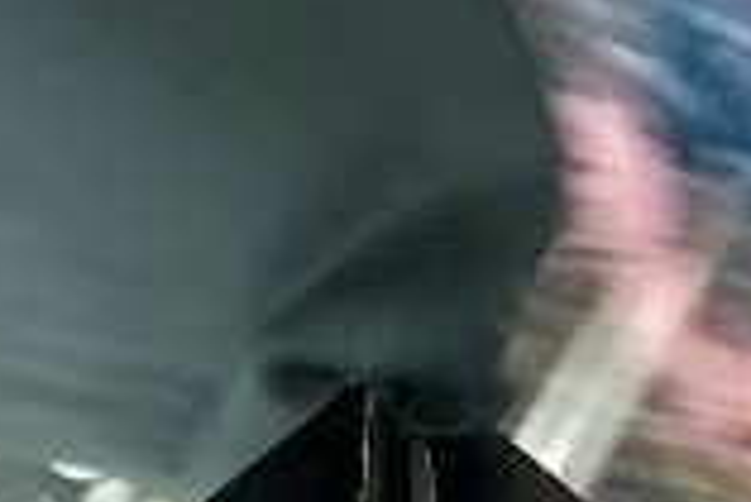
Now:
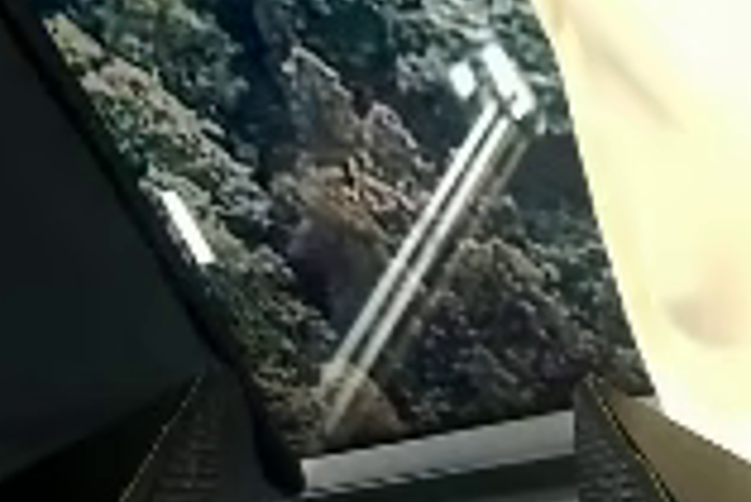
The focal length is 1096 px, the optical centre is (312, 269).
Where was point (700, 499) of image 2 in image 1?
on the gripper
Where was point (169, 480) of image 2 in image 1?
on the gripper
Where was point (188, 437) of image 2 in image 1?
on the gripper
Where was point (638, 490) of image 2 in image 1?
on the gripper
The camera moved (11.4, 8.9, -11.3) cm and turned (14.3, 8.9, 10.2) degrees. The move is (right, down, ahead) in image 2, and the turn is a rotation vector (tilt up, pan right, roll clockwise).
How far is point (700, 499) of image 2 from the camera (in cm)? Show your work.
Same point in image 1: it moves with the camera, so can't triangulate
Depth ≈ 13.3 cm
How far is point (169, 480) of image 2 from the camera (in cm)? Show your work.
Same point in image 1: it moves with the camera, so can't triangulate
Depth ≈ 15.5 cm
